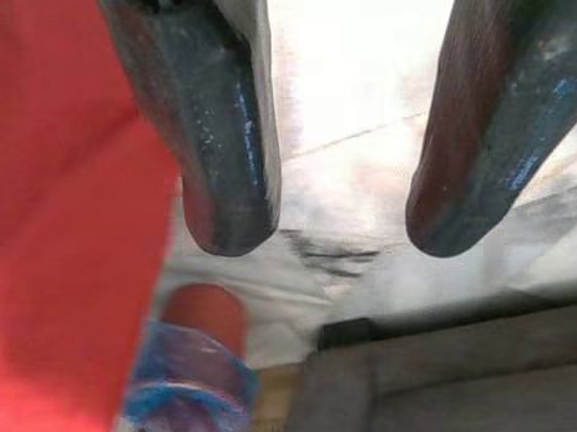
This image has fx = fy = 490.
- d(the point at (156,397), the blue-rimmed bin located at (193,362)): 8.9 inches
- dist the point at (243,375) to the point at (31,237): 24.7 inches
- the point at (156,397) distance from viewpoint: 41.9 inches
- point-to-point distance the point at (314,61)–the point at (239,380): 24.2 inches
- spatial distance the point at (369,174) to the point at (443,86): 30.6 inches
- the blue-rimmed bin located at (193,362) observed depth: 35.9 inches
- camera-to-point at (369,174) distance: 33.6 inches
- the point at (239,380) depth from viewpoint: 37.8 inches
